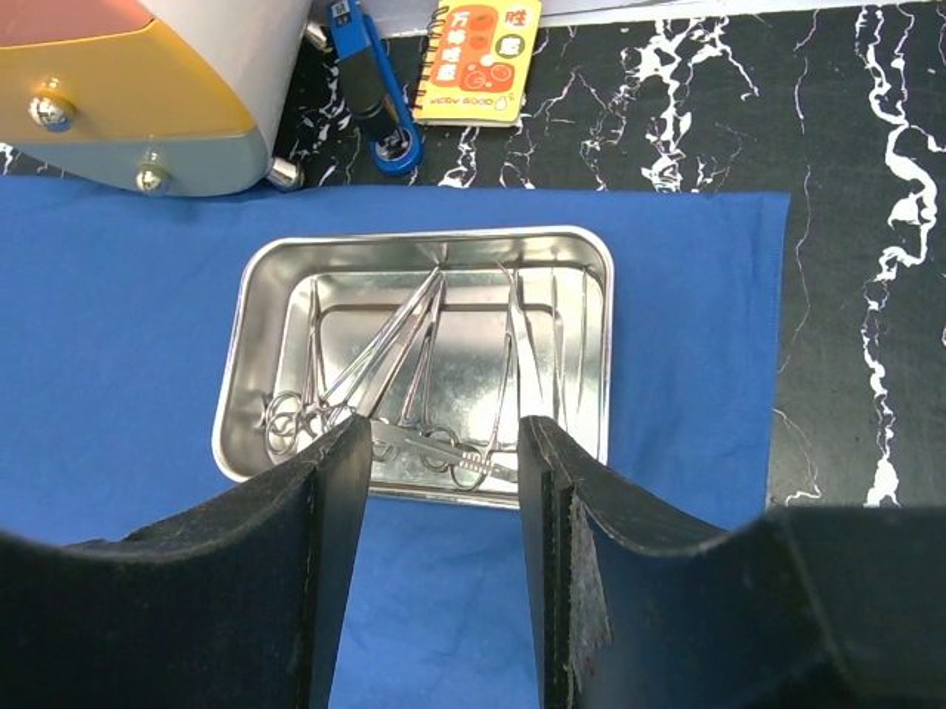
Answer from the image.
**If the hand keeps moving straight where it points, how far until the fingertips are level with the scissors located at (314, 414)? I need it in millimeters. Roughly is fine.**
140 mm

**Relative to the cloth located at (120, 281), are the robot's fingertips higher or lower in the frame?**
lower

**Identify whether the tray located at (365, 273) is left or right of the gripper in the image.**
left

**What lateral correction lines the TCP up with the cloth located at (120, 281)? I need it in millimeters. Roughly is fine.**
left by 275 mm

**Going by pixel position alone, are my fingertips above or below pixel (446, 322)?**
below

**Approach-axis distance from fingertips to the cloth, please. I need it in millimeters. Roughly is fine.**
270 mm

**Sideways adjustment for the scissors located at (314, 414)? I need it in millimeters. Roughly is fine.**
left by 97 mm

